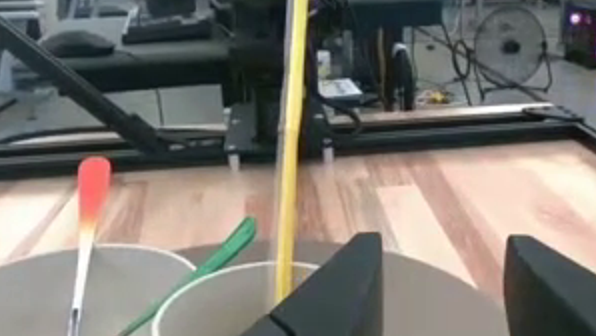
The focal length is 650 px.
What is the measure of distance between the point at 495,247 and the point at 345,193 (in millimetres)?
180

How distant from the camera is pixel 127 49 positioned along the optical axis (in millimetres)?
1150

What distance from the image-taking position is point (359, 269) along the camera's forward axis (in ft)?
0.292

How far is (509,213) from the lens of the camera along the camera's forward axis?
59.1 centimetres

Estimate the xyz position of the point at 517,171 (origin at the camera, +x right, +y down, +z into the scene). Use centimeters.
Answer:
(24.1, 0.3, 68.8)

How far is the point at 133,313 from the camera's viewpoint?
1.369 ft

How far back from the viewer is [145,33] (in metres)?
1.219

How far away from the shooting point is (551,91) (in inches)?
159.95

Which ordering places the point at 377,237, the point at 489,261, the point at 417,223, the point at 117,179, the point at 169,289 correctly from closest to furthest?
the point at 377,237 < the point at 169,289 < the point at 489,261 < the point at 417,223 < the point at 117,179

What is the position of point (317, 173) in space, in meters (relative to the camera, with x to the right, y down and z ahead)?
(0.023, 0.005, 0.723)

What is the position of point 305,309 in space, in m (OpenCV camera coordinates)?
(0.001, 0.017, 0.077)

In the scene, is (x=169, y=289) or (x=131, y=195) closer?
(x=169, y=289)

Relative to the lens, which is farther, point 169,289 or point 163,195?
point 163,195

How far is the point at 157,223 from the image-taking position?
625 mm

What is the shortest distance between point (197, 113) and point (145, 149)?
388mm

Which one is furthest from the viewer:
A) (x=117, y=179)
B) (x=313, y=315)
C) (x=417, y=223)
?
(x=117, y=179)

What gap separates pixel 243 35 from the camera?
2.285 feet

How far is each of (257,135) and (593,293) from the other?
2.302 ft

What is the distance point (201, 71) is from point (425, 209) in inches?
24.48

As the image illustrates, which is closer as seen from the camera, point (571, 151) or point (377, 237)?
point (377, 237)

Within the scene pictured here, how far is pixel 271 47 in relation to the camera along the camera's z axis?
0.703 meters

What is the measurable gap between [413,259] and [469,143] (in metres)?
0.299

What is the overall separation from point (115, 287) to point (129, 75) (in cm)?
73.4
